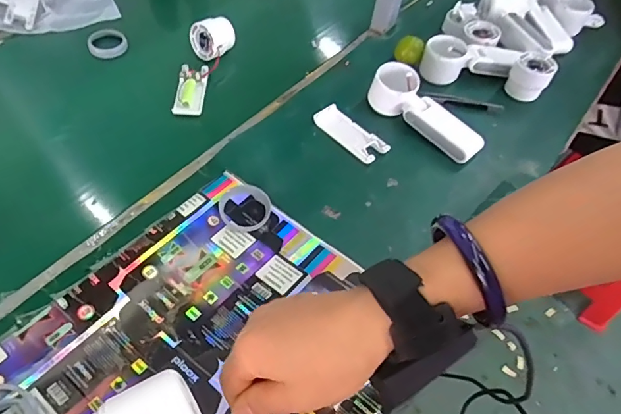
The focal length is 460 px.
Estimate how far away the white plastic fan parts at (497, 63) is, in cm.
66.5
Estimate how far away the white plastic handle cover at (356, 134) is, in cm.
60.8
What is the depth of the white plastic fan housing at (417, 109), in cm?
60.0
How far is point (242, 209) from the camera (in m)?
0.526
